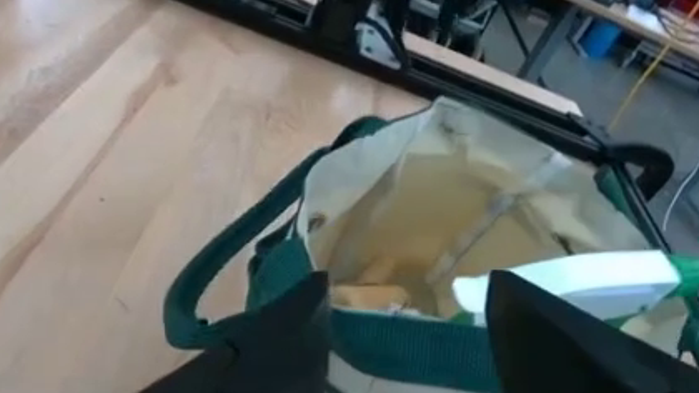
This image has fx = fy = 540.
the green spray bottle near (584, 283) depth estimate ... 16.1 cm
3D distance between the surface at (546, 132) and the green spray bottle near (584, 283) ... 50.3 cm
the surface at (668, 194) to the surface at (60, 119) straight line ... 307.9 cm
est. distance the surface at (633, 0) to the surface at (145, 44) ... 221.3 cm
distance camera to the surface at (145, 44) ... 47.8 cm
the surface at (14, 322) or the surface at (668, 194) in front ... The surface at (14, 322)
